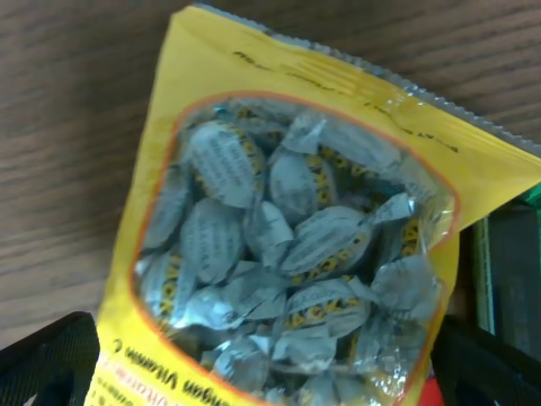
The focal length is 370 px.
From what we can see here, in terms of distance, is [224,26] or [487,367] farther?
[224,26]

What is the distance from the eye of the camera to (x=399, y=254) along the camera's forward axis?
0.092 meters

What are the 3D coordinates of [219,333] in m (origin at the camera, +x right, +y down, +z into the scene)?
(-0.014, 0.036, 0.101)

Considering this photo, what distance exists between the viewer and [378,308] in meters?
0.094

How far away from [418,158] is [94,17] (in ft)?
0.352

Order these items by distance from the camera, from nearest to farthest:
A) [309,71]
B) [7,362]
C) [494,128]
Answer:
[7,362], [309,71], [494,128]

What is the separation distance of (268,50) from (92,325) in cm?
8.7

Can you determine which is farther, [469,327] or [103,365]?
[103,365]

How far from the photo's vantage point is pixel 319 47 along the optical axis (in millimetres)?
100

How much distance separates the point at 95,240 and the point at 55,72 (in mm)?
57

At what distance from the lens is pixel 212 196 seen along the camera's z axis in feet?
0.331

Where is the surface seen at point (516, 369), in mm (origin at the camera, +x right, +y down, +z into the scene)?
(44, 30, 67)

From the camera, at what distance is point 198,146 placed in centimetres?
10.0

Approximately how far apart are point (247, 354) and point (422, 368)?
45mm

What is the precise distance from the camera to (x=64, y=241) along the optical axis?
127 mm

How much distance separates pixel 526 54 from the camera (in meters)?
0.115

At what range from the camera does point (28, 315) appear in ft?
0.431

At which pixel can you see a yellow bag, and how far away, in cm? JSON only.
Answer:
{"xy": [292, 226], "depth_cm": 9.8}
